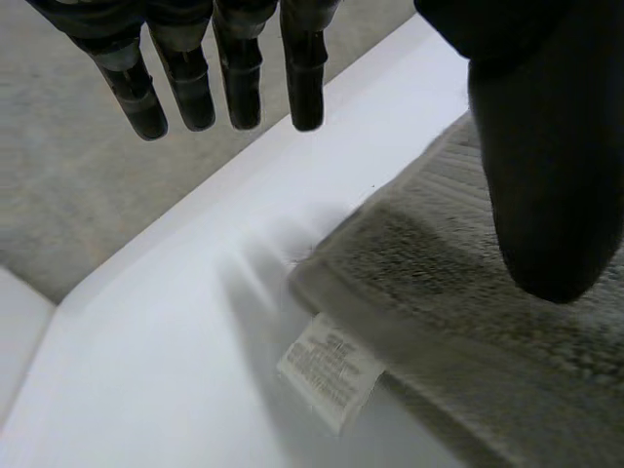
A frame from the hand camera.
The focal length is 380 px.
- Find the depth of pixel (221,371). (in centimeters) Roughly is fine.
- 20 centimeters.
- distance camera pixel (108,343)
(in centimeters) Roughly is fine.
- 31 centimeters.
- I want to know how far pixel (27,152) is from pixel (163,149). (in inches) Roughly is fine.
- 6 inches.
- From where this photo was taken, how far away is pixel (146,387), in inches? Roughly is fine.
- 9 inches.
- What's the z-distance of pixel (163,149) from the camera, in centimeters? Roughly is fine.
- 53 centimeters.
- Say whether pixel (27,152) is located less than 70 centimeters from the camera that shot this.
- Yes.
